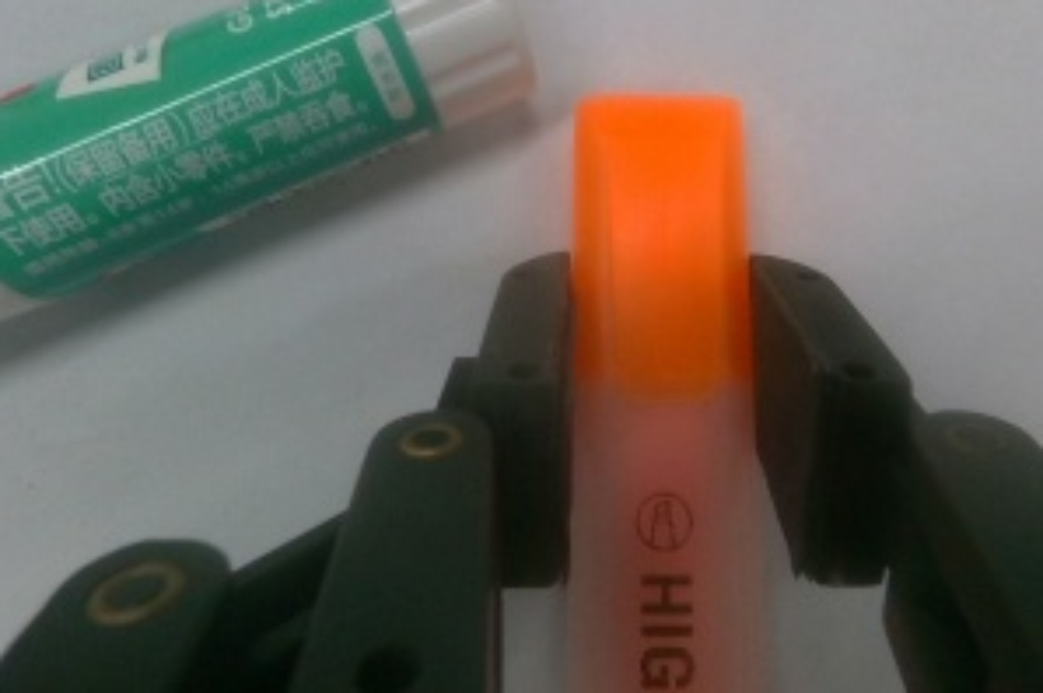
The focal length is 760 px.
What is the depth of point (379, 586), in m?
0.052
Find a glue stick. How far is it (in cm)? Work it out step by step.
Position in the image: (12, 197)
Endpoints: (120, 51), (195, 228)
Apparent span = √((195 − 120)² + (228 − 51)²) = 192 px
Actual span ≈ 2.2 cm
Depth = focal length × actual span / apparent span = 760 × 2.2 / 192 = 8.7 cm
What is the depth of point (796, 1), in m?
0.122
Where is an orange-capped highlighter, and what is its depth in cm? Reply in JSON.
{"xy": [666, 502], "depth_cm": 8.3}
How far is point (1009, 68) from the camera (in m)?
0.121
